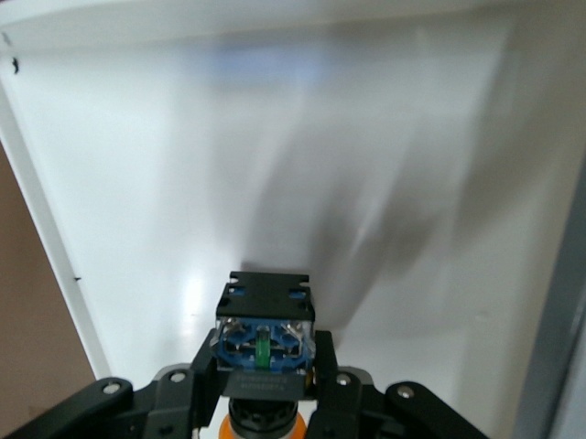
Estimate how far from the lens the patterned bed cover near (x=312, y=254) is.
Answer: can't see any patterned bed cover
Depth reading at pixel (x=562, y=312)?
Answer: 15.5 centimetres
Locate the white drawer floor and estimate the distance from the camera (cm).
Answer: (x=276, y=164), 14.0 centimetres
